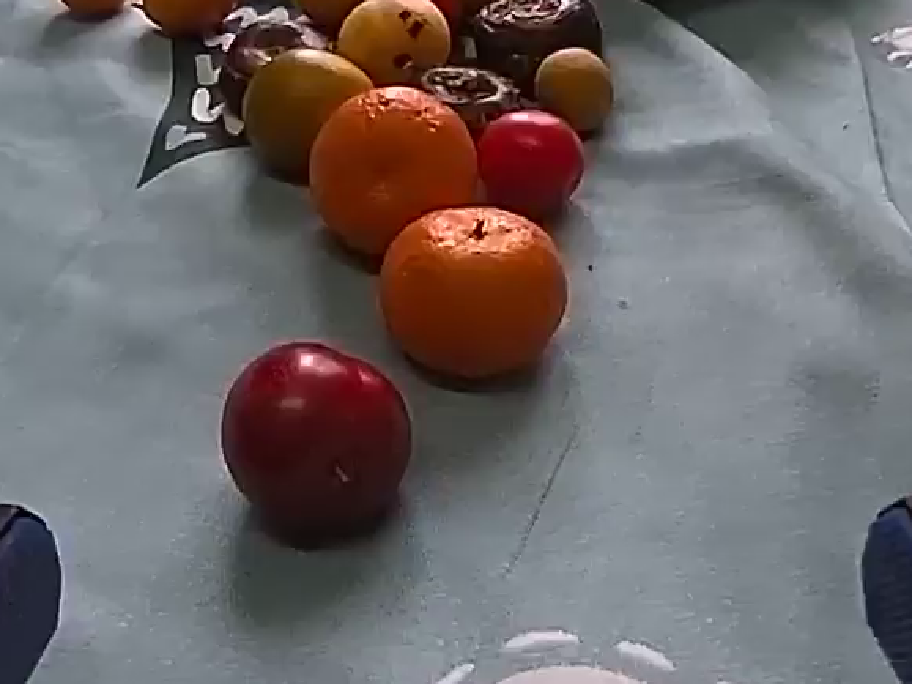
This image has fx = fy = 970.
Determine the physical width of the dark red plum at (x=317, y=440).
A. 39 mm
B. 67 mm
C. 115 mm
A

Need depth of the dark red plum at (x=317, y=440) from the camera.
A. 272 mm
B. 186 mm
B

